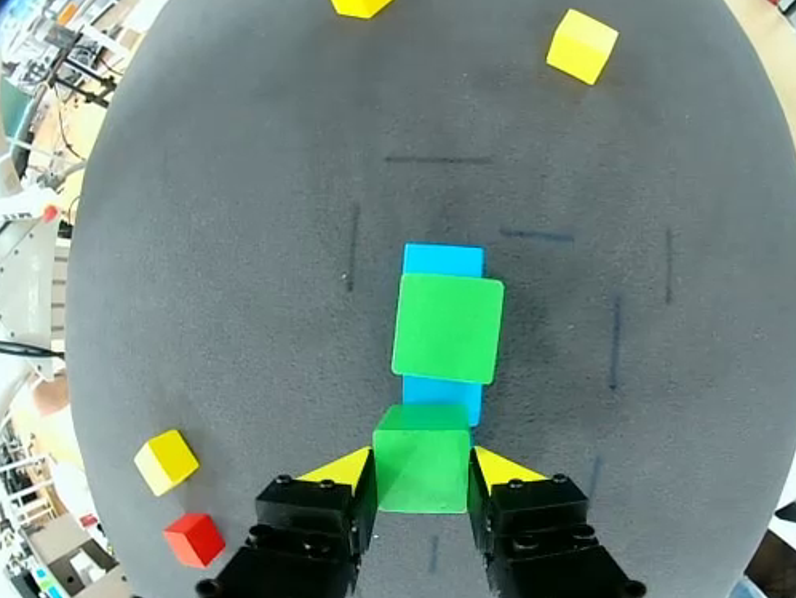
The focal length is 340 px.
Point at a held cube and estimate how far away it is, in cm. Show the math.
Pixel: (421, 448)
Edge pixels: (374, 458), (469, 458)
Size in the image = 469 − 374 = 95 px
Actual size ≈ 2.8 cm
Depth = focal length × actual size ÷ size in the image = 340 × 2.8 ÷ 95 = 10.0 cm
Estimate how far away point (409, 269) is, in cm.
12.3
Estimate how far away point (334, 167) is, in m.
0.154
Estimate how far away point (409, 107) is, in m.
0.149
